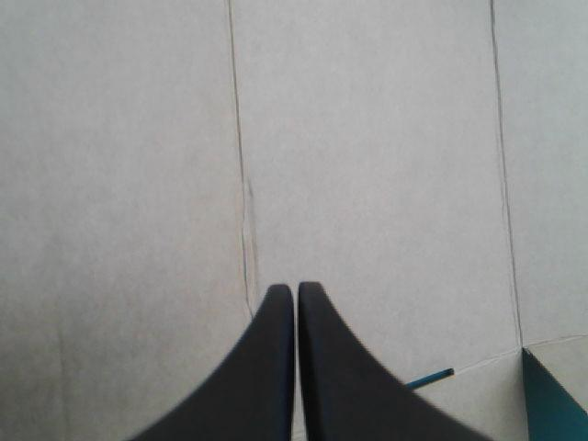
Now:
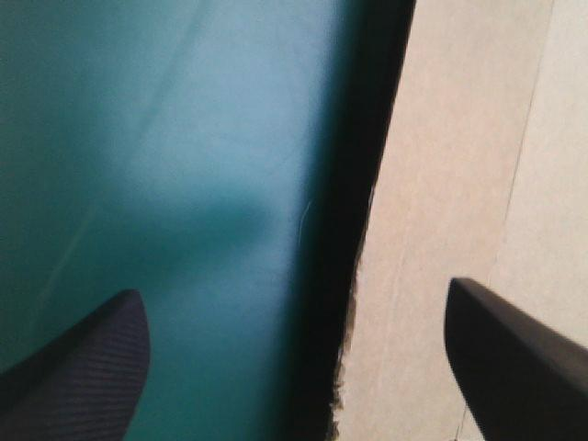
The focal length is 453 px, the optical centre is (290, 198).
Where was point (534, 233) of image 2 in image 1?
[286, 183]
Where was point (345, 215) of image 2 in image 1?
out of view
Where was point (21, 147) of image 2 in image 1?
out of view
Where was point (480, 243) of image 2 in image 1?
[209, 204]
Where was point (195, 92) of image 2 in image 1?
out of view
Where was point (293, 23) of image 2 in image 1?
out of view
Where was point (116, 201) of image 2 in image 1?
out of view
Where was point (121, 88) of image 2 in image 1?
out of view
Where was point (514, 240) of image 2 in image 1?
[262, 194]
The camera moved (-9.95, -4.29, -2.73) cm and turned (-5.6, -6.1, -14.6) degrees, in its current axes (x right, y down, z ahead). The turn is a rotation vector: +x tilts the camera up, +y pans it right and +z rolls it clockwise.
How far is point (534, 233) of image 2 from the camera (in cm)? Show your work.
Match in image 1: (286, 183)
Lens distortion: small
With the camera's turn undone = (286, 183) rotated by (5.6, 6.1, 14.6) degrees = (344, 144)
Disparity in x = 344 - 534 = -190 px
Pixels from centre = 344 - 290 = 54 px
Depth = (focal length * move right - pixels from centre * move ahead) / disparity = (453 * (-9.95) - 54 * (-2.73)) / (-190) = (-4507.35 - (-147.42)) / (-190) = -4359.93 / (-190) = 22.9 cm
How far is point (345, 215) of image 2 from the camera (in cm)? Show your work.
Match in image 1: out of view, so can't triangulate
Depth by eye ≈ 18.7 cm
